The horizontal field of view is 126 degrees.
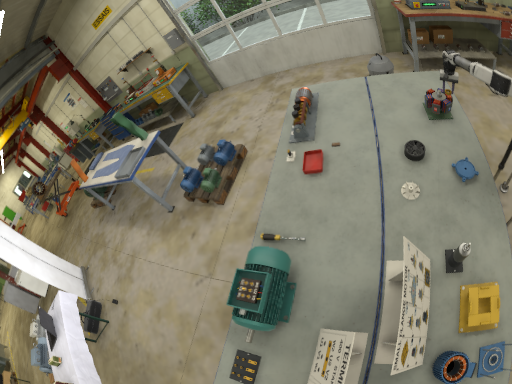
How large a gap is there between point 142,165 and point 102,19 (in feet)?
11.412

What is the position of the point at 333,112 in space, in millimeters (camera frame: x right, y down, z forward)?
(528, -541, 1458)

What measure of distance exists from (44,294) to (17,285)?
93.8 centimetres

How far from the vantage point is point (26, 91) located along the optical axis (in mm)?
5469

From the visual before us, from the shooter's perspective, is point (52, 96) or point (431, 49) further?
point (52, 96)

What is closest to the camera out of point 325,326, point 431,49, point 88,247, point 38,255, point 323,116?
point 325,326

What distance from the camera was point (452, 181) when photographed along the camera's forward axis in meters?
0.835

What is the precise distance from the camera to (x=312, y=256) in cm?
99.1

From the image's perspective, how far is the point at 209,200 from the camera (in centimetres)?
273.0

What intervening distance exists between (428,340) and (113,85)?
7033 millimetres

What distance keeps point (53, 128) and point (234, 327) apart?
11128 millimetres

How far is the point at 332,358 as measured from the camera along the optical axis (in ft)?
1.913

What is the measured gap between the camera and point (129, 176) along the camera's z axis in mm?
2348

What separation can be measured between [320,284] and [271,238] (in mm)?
331

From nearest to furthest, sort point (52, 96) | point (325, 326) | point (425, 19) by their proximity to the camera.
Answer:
point (325, 326) < point (425, 19) < point (52, 96)

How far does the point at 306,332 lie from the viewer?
807 mm

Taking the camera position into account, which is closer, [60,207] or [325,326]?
[325,326]

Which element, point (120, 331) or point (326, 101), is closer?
point (326, 101)

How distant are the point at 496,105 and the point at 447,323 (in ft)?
9.225

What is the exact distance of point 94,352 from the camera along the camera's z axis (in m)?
2.121

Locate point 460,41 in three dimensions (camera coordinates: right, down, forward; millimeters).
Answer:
(3139, -2310, 2013)

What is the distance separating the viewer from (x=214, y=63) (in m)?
4.035

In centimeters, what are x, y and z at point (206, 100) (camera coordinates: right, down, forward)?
(-104.6, -193.3, 457.1)
